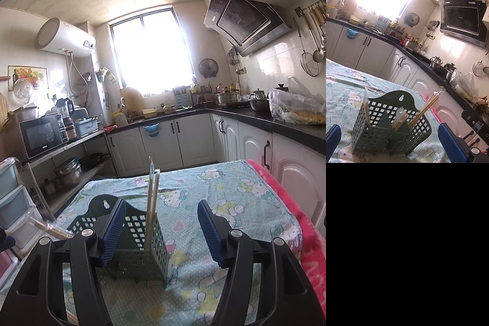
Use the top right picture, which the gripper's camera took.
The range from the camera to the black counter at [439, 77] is 0.85 metres.
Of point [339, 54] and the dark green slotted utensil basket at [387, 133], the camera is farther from point [339, 54].
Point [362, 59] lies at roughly 1.70 metres from the camera.
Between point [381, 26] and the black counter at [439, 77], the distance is 1.70 metres.
